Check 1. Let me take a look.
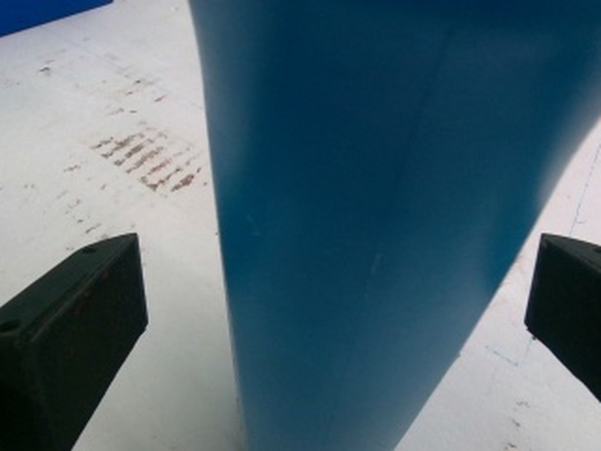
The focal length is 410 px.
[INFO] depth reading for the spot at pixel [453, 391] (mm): 162
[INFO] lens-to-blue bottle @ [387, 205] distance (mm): 40
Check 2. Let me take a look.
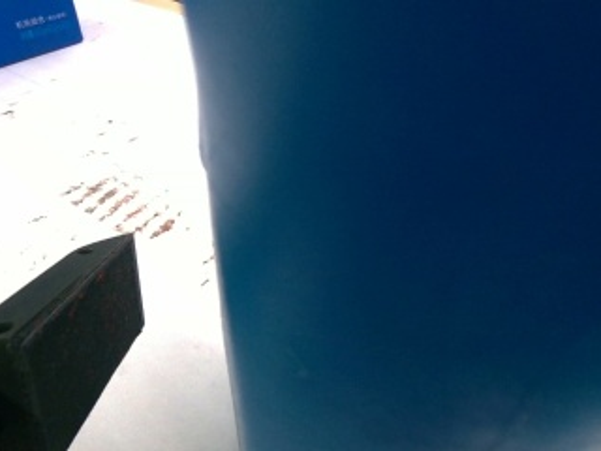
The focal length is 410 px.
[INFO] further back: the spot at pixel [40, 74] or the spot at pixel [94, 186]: spot at pixel [40, 74]
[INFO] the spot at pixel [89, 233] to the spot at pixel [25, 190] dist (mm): 58
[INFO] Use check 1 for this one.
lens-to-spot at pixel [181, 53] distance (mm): 345
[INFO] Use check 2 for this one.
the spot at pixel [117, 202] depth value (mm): 227
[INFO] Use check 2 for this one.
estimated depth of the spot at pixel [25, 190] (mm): 230
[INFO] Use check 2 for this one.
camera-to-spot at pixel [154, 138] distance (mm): 277
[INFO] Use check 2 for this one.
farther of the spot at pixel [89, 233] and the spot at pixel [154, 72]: spot at pixel [154, 72]
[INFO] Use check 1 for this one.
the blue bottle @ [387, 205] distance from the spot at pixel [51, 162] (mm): 256
